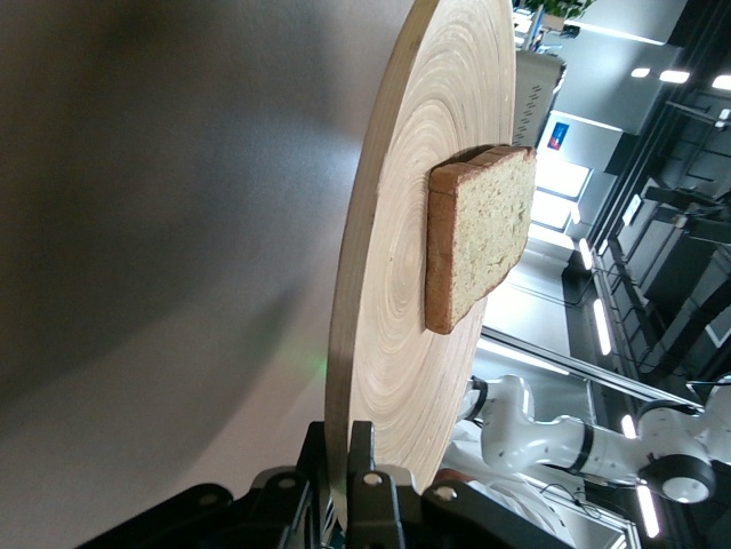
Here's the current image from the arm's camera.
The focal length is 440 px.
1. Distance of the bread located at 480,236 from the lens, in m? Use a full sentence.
The distance from the camera to the bread located at 480,236 comes out to 0.232 metres.
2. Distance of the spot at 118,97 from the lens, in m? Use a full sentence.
The distance from the camera to the spot at 118,97 comes out to 0.151 metres.
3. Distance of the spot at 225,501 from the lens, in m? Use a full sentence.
The distance from the camera to the spot at 225,501 comes out to 0.110 metres.
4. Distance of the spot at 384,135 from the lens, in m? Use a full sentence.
The distance from the camera to the spot at 384,135 comes out to 0.120 metres.
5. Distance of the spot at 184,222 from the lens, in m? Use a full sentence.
The distance from the camera to the spot at 184,222 comes out to 0.209 metres.
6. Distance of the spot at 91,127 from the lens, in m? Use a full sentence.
The distance from the camera to the spot at 91,127 comes out to 0.145 metres.
